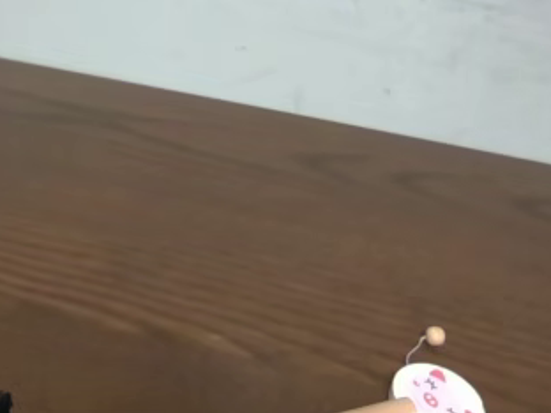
Operator: What's the distance to the spot at pixel (470, 159) from the camera position? [cm] Format: JSON
Robot: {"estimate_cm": 57.9}
Operator: Order the spot at pixel (154, 175) and the spot at pixel (20, 27) by distance to the camera: which is closest? Format: JSON
Robot: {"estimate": "spot at pixel (154, 175)"}
Operator: which one is more distant the spot at pixel (110, 408) or the spot at pixel (278, 309)
Format: JSON
Robot: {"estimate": "spot at pixel (278, 309)"}
Operator: Find out if the spot at pixel (120, 50) is farther than 80 centimetres from the camera
Format: JSON
Robot: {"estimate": false}
